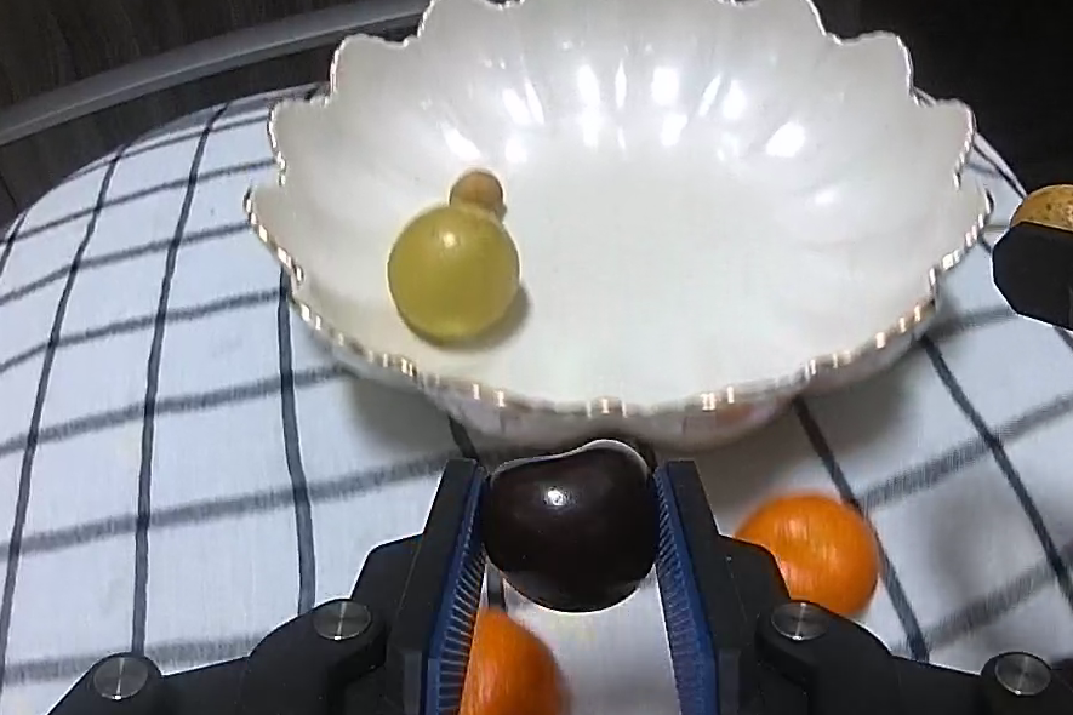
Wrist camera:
Query: Which side of the image centre is crowded by the white scalloped bowl at pixel (742, 209), left or right?
Result: Right
Query: If you slide a sheet of paper down over the printed photo from its top edge, which of the yellow-green round fruit at pixel (452, 263) or the orange fruit at pixel (822, 548) gets hidden first?
Result: The yellow-green round fruit
Query: Should the camera swing left or right to bring the orange fruit at pixel (822, 548) toward the centre of the view?
Result: Right
Query: In a per-half count of items, which half's total, left or right, does the orange fruit at pixel (822, 548) not add to?
Result: Left
